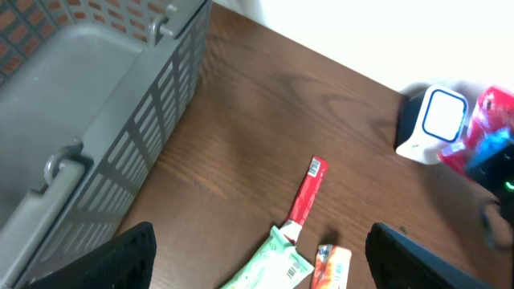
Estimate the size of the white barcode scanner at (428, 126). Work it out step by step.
Actual span ≈ 14.0 cm
Edges: (417, 160), (442, 86)
Apparent span = sqrt((442 - 417)^2 + (160 - 86)^2) = 78 px
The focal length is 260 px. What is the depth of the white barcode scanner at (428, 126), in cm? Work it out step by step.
Depth = focal length * actual span / apparent span = 260 * 14.0 / 78 = 46.7 cm
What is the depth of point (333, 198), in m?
0.448
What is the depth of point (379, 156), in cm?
49.4
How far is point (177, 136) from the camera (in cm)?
42.8
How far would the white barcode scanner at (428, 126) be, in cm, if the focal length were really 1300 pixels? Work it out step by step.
Depth = focal length * actual span / apparent span = 1300 * 14.0 / 78 = 233.3 cm
